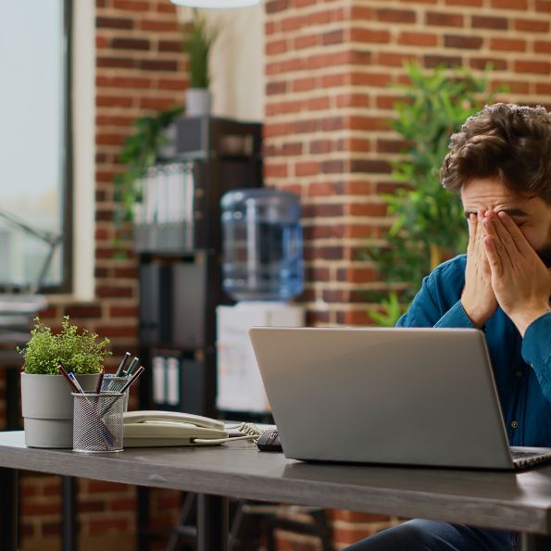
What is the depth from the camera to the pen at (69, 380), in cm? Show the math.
Opposite edges: (59, 363), (81, 393)
True size across the view: about 6.0 cm
Size in the image = sqrt((81 - 59)^2 + (393 - 363)^2) = 37 px
Focal length: about 2150 px
Distance = focal length * true size / size in the image = 2150 * 6.0 / 37 = 348.6 cm
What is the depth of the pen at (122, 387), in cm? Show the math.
Opposite edges: (144, 370), (100, 414)
True size across the view: about 10.0 cm
Size in the image = sqrt((144 - 100)^2 + (414 - 370)^2) = 62 px
Distance = focal length * true size / size in the image = 2150 * 10.0 / 62 = 346.8 cm
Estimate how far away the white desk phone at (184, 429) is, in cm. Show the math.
Opposite edges: (123, 428), (261, 429)
True size across the view: about 22.8 cm
Size in the image = sqrt((261 - 123)^2 + (429 - 428)^2) = 138 px
Distance = focal length * true size / size in the image = 2150 * 22.8 / 138 = 355.2 cm
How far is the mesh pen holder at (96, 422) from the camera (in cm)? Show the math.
Opposite edges: (101, 391), (101, 453)
True size across the view: about 9.6 cm
Size in the image = 453 - 391 = 62 px
Distance = focal length * true size / size in the image = 2150 * 9.6 / 62 = 332.9 cm
